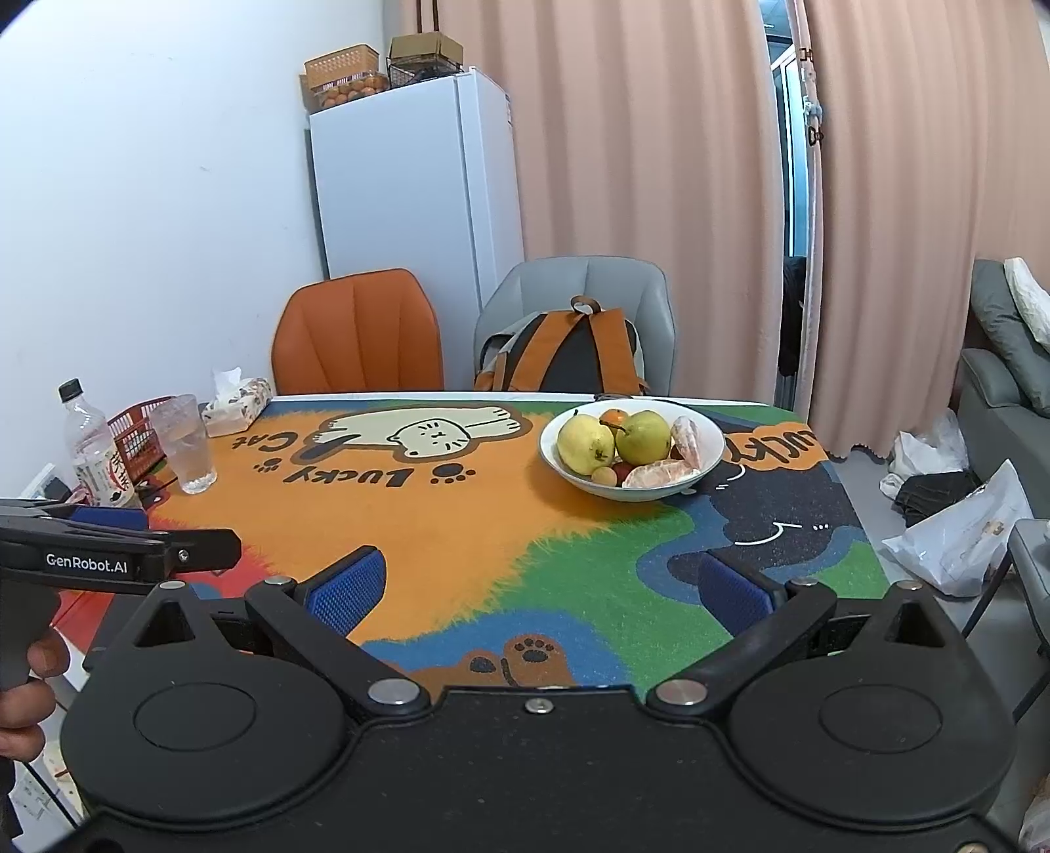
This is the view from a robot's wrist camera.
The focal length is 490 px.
To fit around the yellow pear at (586, 443), the fingers should spread 5.9 centimetres.
Between the white bowl at (558, 460) and the green pear at (644, 436), the distance is 9.8 centimetres.
